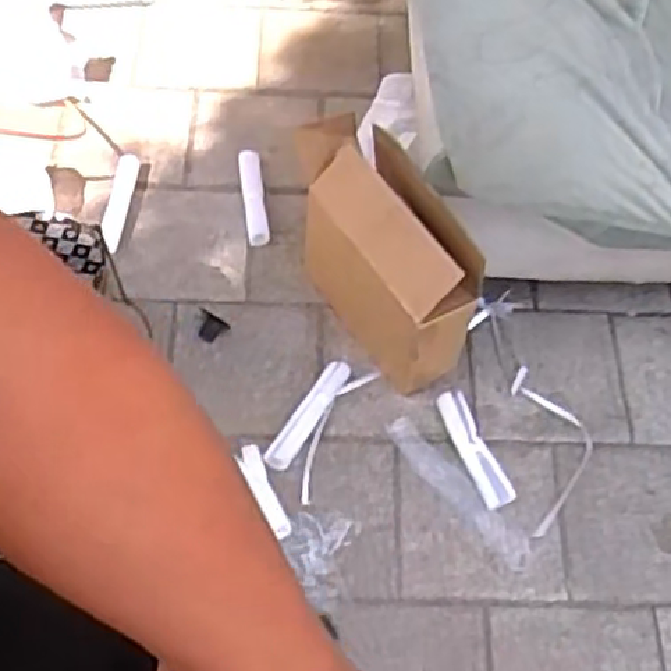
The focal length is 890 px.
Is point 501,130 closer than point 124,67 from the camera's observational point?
Yes

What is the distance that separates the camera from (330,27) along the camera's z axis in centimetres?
187.6

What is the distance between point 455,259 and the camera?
1.245 metres

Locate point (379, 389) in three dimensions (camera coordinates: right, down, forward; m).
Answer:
(0.071, 0.086, 1.438)

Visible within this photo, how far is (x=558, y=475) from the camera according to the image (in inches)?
54.29

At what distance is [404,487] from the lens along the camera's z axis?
1357 mm

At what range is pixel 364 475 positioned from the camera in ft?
4.478

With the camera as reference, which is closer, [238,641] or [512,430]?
[238,641]

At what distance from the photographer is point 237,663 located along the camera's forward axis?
1.031 feet

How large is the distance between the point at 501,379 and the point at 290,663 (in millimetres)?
1171

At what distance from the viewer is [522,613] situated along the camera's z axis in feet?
4.189

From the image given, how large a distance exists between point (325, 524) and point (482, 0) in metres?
0.796

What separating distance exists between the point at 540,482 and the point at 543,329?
27.8 cm

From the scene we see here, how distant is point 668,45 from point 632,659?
2.998 feet

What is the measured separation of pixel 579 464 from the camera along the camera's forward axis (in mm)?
1389

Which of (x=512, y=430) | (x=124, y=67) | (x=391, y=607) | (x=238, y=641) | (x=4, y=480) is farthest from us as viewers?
(x=124, y=67)

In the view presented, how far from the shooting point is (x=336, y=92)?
1772 mm

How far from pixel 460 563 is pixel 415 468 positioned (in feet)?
0.510

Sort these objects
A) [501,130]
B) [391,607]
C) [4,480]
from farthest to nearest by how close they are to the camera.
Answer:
1. [391,607]
2. [501,130]
3. [4,480]

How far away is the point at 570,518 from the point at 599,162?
0.540 meters

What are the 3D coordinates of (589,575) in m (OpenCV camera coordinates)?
(0.369, 0.348, 1.299)

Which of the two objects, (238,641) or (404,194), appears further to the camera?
(404,194)

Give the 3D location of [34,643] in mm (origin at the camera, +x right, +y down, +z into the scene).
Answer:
(-205, 210, 611)
